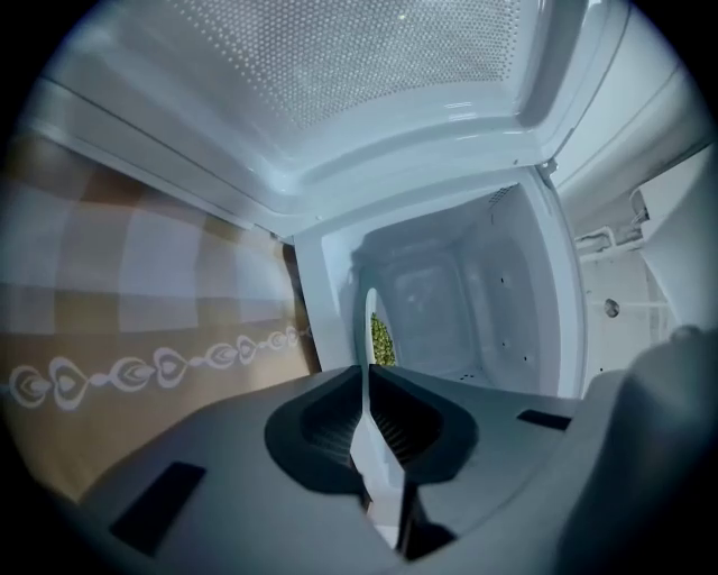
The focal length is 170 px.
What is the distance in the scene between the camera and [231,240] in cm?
9.8

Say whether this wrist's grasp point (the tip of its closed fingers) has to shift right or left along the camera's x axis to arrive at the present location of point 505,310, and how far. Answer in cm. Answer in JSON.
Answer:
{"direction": "right", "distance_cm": 21.2}

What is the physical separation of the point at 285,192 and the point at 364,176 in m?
0.05

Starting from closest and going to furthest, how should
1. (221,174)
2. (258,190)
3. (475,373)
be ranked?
1. (221,174)
2. (258,190)
3. (475,373)

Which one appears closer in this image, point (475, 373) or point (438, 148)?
point (438, 148)

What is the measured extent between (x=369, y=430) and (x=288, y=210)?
0.20m

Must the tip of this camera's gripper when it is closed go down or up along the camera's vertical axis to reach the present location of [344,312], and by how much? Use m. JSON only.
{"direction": "up", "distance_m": 0.030}

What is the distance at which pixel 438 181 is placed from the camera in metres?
0.10

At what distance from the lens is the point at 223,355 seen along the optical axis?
77mm

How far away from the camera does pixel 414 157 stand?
83mm

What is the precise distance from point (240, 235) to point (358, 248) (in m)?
0.14

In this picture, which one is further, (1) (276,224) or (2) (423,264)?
(2) (423,264)

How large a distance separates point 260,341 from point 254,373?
22 mm

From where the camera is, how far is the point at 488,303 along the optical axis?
25.8cm

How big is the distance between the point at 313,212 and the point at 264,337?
3.81 inches

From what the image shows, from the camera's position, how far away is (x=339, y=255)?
0.544 feet

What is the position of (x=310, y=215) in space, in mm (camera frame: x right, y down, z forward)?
(-37, -52, 117)

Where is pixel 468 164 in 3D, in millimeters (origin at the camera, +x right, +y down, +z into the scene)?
(71, -81, 87)

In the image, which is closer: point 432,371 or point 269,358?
point 269,358

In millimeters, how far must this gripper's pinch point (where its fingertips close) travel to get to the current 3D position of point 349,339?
35

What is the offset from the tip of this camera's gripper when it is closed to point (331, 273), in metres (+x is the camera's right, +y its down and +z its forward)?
(-0.033, -0.064, 0.032)

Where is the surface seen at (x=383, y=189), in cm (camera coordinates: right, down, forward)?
(1.5, -6.5, 10.5)

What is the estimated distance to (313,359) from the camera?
15.3cm

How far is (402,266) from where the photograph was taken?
35.4 centimetres

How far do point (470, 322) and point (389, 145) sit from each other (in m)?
0.36

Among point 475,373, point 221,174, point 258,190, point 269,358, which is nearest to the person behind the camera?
point 221,174

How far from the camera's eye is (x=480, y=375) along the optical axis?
28.5 centimetres
